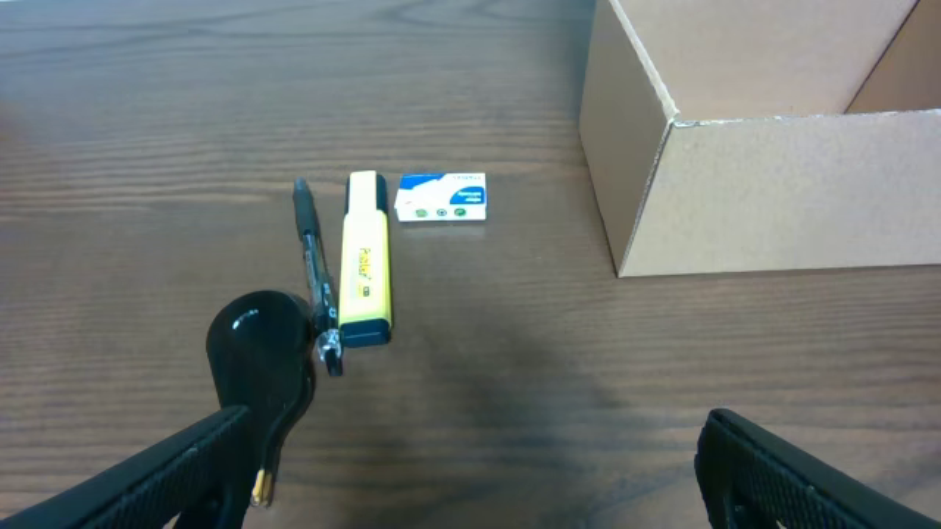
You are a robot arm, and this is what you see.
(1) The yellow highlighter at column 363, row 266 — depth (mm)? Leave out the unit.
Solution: 249
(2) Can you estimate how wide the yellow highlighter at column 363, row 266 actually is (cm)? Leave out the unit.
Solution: 2.5
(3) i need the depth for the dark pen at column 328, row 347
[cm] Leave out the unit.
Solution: 22.5
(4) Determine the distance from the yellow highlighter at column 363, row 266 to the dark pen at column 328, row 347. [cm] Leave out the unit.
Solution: 4.6
